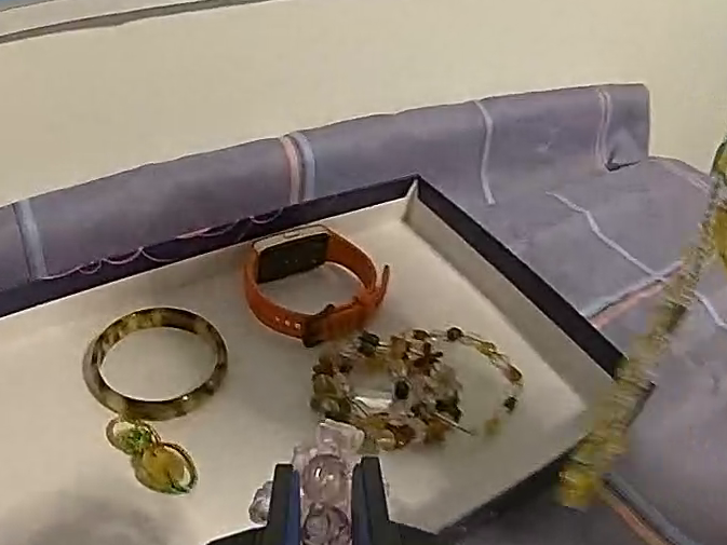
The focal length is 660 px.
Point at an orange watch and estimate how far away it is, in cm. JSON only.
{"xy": [296, 253], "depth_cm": 34.0}
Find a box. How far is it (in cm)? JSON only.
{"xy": [44, 541], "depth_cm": 22.6}
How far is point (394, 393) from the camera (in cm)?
29.2
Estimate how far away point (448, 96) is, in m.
0.474
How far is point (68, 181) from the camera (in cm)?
34.9
